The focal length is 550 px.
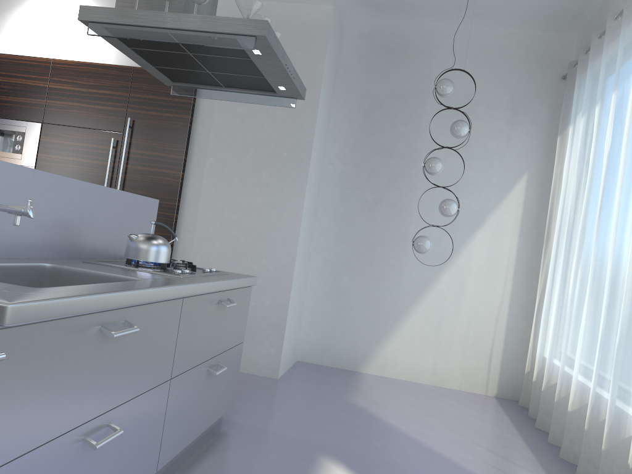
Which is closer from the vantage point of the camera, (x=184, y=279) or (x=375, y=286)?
(x=184, y=279)

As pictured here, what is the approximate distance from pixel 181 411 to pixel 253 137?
2.76m

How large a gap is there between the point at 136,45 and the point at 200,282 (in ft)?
4.31

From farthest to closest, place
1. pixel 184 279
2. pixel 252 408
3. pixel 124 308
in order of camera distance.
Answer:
pixel 252 408 → pixel 184 279 → pixel 124 308

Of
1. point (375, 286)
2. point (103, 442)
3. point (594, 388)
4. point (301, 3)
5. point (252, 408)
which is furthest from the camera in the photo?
point (375, 286)

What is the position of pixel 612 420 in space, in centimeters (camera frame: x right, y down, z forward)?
(157, 97, 290)

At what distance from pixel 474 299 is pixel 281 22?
308cm

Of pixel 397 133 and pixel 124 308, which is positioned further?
pixel 397 133

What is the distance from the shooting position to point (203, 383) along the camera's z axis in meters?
2.78

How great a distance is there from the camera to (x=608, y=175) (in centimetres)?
355

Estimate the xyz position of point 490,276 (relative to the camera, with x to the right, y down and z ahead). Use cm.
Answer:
(166, 38, 521)

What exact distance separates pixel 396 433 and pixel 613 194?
2093 mm

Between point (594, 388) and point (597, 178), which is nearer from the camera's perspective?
point (594, 388)

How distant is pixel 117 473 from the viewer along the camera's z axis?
1.98m

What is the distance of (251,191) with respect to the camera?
186 inches

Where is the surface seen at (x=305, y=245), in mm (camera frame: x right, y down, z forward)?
(-93, 76, 4995)

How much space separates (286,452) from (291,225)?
2.07 meters

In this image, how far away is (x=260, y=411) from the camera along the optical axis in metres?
3.66

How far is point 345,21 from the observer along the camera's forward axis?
212 inches

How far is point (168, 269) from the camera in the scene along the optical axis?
2.88 metres

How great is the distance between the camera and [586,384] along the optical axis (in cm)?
349

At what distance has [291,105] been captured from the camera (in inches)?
132

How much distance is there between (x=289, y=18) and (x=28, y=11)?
2505mm
